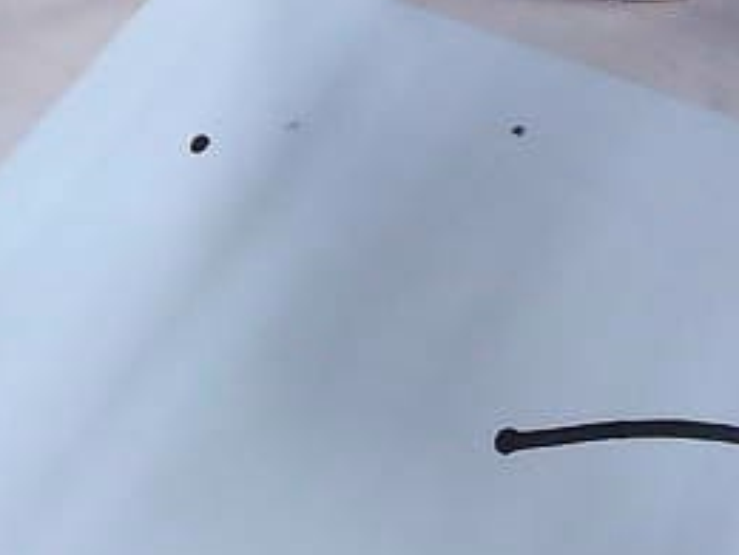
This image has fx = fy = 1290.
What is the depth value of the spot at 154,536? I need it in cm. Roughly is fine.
The spot at 154,536 sits about 25 cm away.
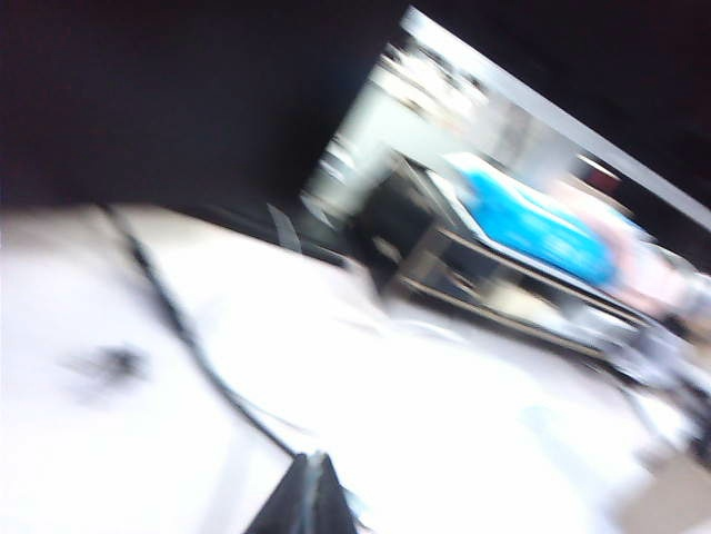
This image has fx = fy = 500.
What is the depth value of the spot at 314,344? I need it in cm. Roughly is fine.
The spot at 314,344 sits about 42 cm away.
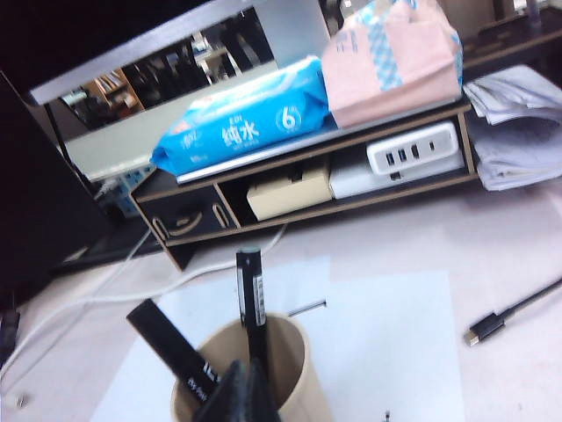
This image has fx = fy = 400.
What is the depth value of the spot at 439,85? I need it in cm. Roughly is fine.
The spot at 439,85 sits about 32 cm away.
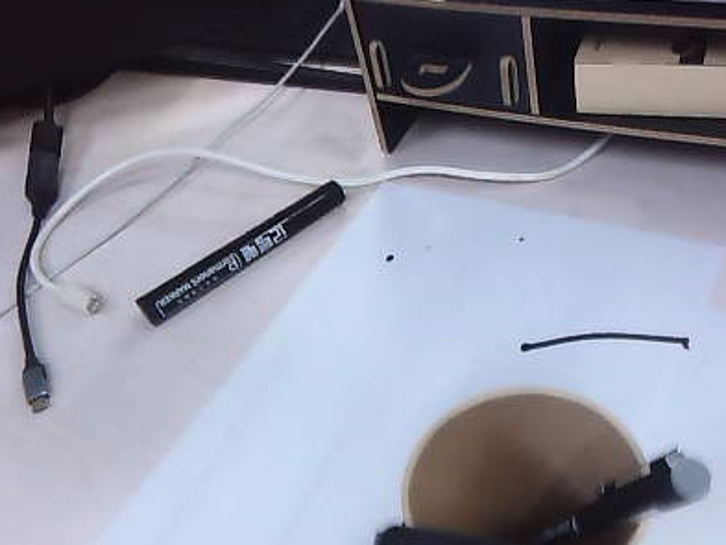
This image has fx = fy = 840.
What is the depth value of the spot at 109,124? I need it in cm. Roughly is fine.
The spot at 109,124 sits about 66 cm away.
